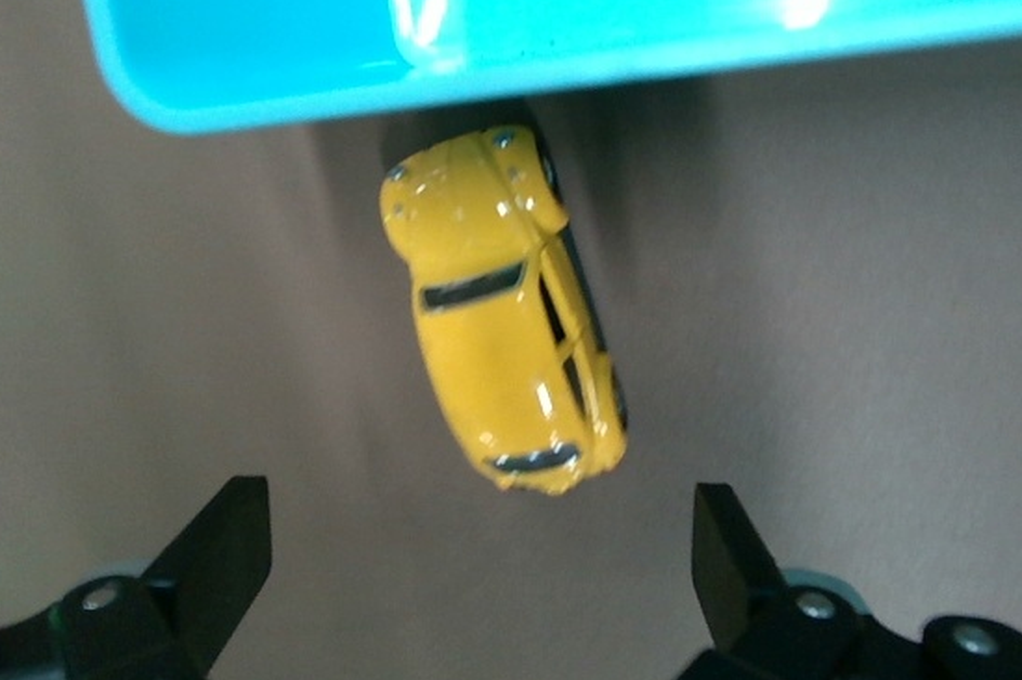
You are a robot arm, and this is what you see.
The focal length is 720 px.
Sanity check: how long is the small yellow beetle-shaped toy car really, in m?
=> Around 0.104 metres, longest side.
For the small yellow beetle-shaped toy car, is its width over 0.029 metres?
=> Yes
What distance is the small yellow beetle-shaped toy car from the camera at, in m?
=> Estimated at 0.187 metres.
